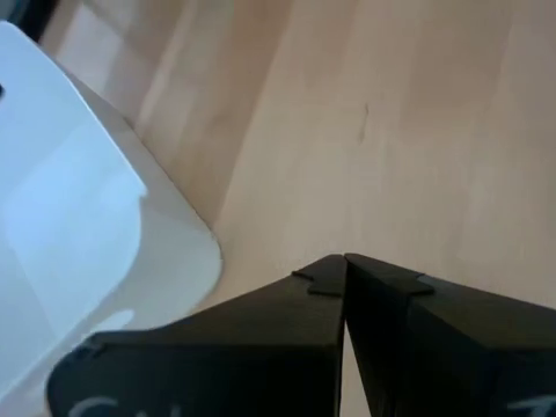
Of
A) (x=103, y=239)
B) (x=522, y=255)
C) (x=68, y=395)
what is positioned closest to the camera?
(x=68, y=395)

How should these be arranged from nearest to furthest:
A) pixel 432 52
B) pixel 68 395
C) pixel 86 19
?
pixel 68 395, pixel 432 52, pixel 86 19

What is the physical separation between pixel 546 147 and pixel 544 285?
7.3cm

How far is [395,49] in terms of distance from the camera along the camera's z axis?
0.778 feet

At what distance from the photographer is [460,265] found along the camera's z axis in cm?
18.4

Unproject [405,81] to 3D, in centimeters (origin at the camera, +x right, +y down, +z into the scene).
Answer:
(8.0, -7.9, 22.7)

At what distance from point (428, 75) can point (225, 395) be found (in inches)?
9.11

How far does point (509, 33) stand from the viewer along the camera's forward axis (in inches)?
8.40

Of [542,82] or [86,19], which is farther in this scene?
[86,19]

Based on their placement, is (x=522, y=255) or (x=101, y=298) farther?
(x=522, y=255)

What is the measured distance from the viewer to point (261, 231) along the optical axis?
0.756ft

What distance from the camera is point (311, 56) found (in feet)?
0.850

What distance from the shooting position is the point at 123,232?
0.867ft

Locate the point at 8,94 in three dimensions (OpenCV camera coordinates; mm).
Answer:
(-180, -77, 265)

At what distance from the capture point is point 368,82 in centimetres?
23.6

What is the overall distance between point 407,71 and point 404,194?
0.269 feet

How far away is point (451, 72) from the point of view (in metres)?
0.219

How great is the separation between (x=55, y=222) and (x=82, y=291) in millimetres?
63

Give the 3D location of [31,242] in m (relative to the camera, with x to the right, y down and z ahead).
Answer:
(-0.182, 0.025, 0.291)

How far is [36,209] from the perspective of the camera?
0.984ft

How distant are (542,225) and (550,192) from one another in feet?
0.059

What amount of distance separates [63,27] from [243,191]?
0.279 metres

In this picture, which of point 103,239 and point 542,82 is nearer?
point 542,82
